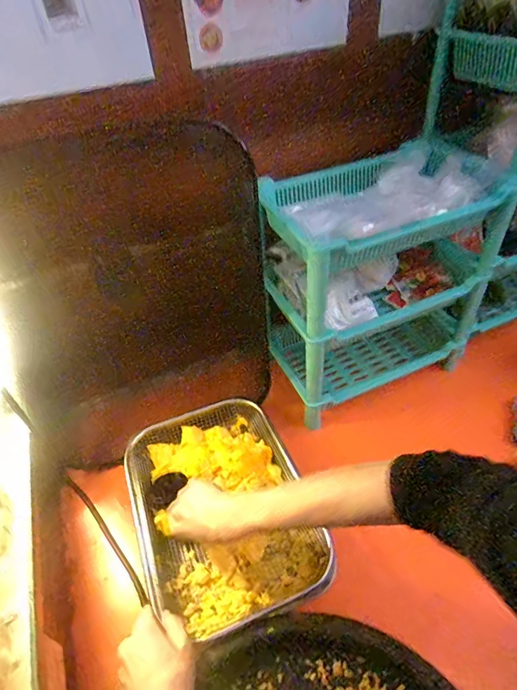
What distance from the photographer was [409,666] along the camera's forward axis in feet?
1.36

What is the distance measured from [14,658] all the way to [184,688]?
154 mm

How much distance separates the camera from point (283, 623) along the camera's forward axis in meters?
0.45

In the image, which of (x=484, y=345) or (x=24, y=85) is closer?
(x=24, y=85)

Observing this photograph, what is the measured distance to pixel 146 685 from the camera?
36.9 cm

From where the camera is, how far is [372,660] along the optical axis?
424mm

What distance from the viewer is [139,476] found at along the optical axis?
0.59 metres

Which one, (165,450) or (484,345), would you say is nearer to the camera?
(165,450)

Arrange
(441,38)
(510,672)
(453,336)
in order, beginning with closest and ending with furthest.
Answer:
(510,672) → (441,38) → (453,336)

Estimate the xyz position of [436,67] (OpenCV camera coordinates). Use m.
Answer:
(0.261, -0.405, 0.617)

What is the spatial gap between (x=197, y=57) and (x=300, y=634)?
2.156 ft

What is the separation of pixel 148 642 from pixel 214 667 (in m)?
0.08

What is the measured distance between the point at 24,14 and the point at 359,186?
42.4 cm

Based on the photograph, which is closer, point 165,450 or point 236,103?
point 236,103

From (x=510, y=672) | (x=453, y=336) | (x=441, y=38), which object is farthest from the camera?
(x=453, y=336)

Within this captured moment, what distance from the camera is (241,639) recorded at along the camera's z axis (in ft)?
1.45

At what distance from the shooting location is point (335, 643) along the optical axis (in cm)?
43.8

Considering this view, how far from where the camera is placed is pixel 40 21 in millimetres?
431

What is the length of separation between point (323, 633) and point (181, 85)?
0.64 m

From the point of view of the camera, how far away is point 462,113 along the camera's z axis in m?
0.61

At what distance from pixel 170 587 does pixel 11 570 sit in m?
0.17

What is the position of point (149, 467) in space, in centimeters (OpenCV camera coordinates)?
(-15.8, 17.8, 61.3)

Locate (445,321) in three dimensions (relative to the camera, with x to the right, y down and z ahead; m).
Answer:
(0.324, -0.041, 0.730)
